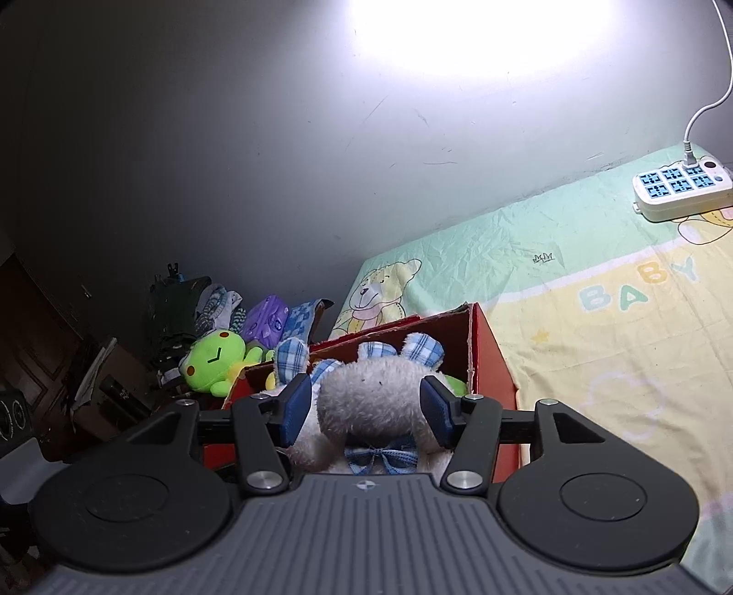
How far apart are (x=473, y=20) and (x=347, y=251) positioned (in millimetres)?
552

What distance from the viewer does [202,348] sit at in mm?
570

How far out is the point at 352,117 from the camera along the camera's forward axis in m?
0.565

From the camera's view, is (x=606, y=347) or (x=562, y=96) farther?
(x=562, y=96)

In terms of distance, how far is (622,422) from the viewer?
0.218 m

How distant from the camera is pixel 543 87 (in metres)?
0.436

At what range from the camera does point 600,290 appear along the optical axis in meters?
0.333

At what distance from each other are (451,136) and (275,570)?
0.624 m

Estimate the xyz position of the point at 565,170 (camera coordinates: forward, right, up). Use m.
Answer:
(0.517, 0.360, 0.232)

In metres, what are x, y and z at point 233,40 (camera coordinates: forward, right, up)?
(0.489, -0.264, 0.503)

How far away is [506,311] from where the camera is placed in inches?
15.98

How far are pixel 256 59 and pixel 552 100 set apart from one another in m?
0.544

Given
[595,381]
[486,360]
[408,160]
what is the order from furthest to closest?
[408,160] > [595,381] > [486,360]

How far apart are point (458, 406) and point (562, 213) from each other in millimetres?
501

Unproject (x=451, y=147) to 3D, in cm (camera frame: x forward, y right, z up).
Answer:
(55.8, 14.8, 26.8)

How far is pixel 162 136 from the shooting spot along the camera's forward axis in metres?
0.669

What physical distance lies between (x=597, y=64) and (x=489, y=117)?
0.762ft

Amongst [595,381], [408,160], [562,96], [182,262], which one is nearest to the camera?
[595,381]

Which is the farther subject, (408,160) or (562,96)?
(408,160)

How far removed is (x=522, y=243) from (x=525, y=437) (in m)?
0.461

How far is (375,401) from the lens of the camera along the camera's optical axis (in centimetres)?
16.7

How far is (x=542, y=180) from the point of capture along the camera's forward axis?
545mm

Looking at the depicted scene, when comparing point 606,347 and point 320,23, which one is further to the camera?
point 320,23
